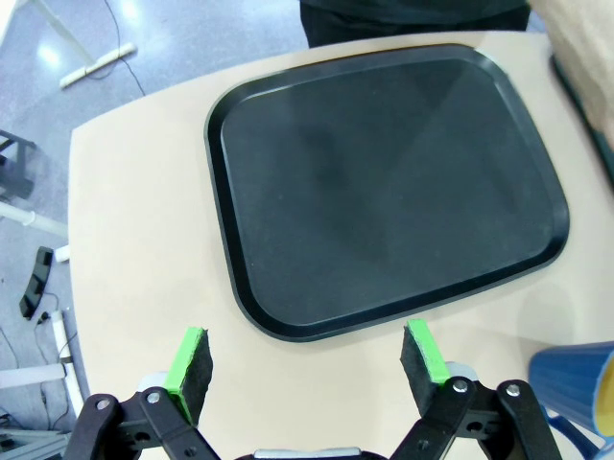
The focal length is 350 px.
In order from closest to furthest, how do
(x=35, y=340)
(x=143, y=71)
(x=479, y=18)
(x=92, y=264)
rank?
(x=92, y=264) → (x=479, y=18) → (x=35, y=340) → (x=143, y=71)

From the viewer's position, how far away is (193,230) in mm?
322

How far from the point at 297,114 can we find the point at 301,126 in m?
0.014

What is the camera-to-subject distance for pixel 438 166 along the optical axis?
0.317 m

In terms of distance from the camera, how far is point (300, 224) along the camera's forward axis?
0.313 m

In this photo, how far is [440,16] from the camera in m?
0.359

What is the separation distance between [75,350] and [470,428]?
151.2 centimetres

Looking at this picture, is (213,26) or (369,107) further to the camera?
(213,26)

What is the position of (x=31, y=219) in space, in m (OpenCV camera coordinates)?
(-0.853, -0.049, 0.836)

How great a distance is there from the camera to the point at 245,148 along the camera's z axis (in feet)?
1.089

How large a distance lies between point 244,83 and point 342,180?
0.486 ft

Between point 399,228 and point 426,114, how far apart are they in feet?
0.418

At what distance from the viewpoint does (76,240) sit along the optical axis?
32.8cm

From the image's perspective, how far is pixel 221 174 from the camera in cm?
32.2

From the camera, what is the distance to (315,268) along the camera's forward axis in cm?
30.4

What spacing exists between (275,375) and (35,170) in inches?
71.97

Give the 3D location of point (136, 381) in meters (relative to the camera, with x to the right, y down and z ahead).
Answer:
(-0.167, 0.144, 0.293)

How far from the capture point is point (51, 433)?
39.76 inches

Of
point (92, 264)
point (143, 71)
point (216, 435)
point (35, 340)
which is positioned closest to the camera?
point (216, 435)

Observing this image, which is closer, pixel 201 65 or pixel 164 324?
pixel 164 324

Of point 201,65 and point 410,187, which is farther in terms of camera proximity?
point 201,65

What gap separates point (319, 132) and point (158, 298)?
224 mm

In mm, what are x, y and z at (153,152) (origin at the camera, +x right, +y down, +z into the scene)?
(-166, -89, 343)
